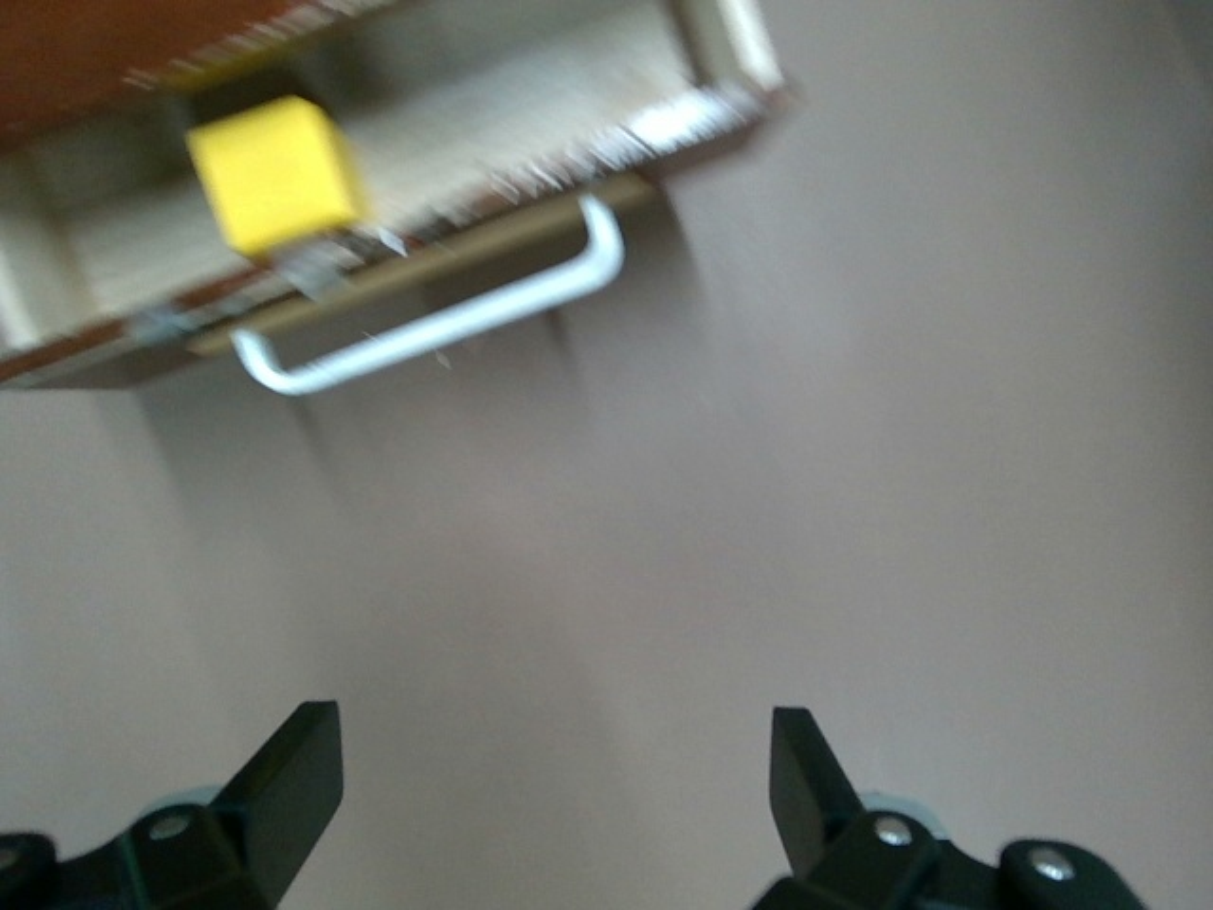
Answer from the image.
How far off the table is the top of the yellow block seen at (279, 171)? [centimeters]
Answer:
It reaches 16.9 cm.
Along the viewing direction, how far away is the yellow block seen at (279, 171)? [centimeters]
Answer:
Its depth is about 29.3 cm.
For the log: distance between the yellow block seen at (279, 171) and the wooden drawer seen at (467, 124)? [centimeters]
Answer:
About 8.9 cm.
